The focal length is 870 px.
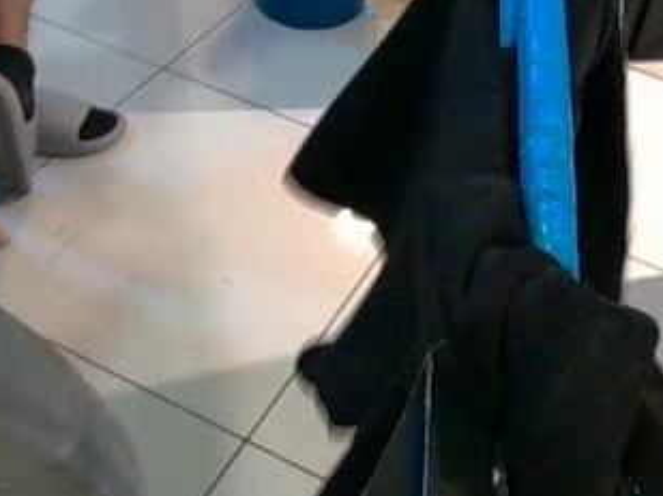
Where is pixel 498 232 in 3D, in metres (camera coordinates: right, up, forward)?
(0.019, 0.002, 0.097)

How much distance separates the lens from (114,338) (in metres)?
1.11

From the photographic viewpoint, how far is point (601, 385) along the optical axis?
71mm

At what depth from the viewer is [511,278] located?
0.08 meters

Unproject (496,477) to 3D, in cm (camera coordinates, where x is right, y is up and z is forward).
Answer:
(1.4, -1.9, 7.0)

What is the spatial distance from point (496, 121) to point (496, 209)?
0.082ft

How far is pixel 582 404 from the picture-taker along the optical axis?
7.0 cm

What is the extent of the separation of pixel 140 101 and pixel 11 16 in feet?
0.70

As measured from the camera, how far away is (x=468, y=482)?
0.227ft

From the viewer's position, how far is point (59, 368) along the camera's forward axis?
0.57 m

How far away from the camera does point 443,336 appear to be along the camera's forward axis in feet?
0.28

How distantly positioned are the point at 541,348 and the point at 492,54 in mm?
72

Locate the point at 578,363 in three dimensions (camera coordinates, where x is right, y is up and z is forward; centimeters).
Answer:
(2.1, -1.0, 7.2)

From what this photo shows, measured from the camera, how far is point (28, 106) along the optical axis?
1.25 meters

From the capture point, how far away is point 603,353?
2.84 inches
